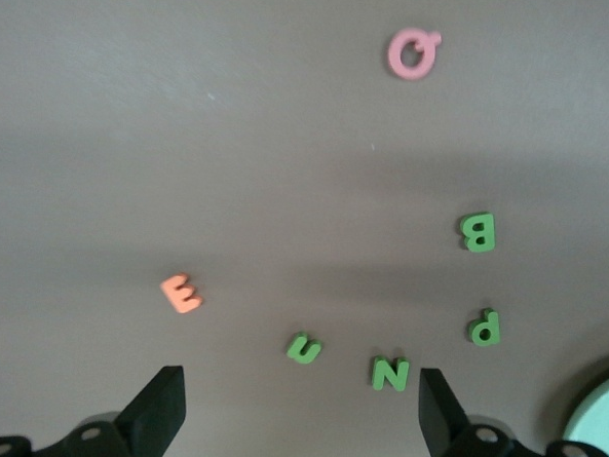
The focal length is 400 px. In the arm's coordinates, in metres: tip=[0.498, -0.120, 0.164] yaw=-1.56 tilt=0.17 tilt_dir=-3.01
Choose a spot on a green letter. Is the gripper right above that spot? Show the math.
Green letter: pixel (478, 227)
Where the gripper would land: (309, 260)
Gap right in the picture ≈ 0.138 m
Gap up in the picture ≈ 0.026 m
Picture right, in the arm's axes = (cos(yaw), sin(yaw)) = (cos(-1.56), sin(-1.56)) = (0.011, -1.000)
Picture up, in the arm's axes = (-sin(yaw), cos(yaw)) = (1.000, 0.011)
Move = gap right * picture right + gap up * picture up = 0.138 * (0.011, -1.000) + 0.026 * (1.000, 0.011) = (0.028, -0.138) m
Goal = tip + move = (0.498, -0.120) + (0.028, -0.138) = (0.526, -0.258) m
Length of the move = sqrt(0.028^2 + (-0.138)^2) = 0.141 m
Lined up (within 0.02 m)? 0.141 >= 0.02, so no
